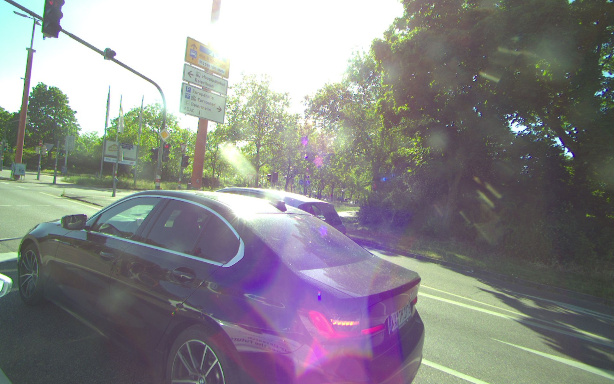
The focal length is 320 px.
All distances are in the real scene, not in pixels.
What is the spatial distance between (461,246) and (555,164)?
4.21 m

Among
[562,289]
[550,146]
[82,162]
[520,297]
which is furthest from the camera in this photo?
[82,162]

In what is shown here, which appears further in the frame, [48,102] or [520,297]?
[48,102]

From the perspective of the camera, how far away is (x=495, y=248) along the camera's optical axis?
11.9m

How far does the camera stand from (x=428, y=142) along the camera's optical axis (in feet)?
41.0

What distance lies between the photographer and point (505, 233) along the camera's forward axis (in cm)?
1218

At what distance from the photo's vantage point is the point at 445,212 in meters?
14.2

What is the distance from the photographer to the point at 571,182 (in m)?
13.4

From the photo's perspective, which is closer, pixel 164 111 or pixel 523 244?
pixel 523 244

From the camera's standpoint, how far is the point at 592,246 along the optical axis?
10.7 metres

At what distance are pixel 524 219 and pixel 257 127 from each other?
26661mm

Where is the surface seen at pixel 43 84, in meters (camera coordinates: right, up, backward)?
(-44.83, 19.00, -53.50)

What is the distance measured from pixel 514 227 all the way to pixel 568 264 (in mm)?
2002

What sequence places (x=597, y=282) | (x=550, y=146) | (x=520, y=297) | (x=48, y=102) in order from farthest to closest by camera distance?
(x=48, y=102)
(x=550, y=146)
(x=597, y=282)
(x=520, y=297)

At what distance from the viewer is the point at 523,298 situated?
725 cm

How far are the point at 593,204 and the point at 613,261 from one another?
4.85m

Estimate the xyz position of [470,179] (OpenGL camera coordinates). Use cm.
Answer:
(833, 104, -1625)

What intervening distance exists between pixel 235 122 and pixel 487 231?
28081 mm

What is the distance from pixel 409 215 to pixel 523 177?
5.82 m

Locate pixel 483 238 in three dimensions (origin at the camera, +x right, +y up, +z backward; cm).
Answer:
(679, -141, -1224)

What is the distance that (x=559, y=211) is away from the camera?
1203cm

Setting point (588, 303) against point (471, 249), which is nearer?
point (588, 303)

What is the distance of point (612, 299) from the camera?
25.5 feet
